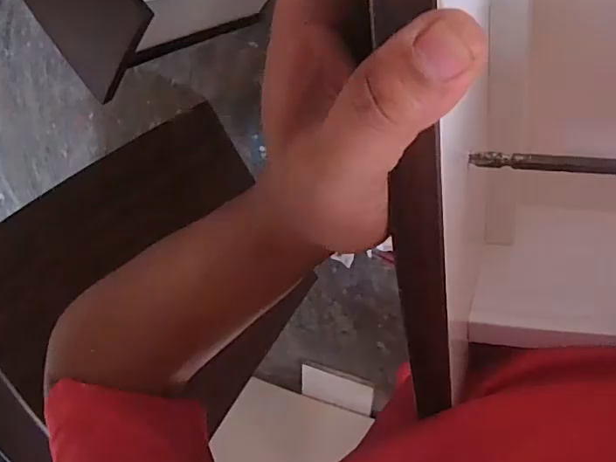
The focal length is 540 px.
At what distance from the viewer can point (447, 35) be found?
0.12m

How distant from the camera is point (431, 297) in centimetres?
19.4

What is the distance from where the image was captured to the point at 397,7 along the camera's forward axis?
128 millimetres

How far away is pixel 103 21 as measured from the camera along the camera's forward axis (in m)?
0.53

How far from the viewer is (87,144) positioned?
1258mm

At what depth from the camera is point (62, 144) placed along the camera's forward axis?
131.1cm

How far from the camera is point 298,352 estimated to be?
1.22 metres
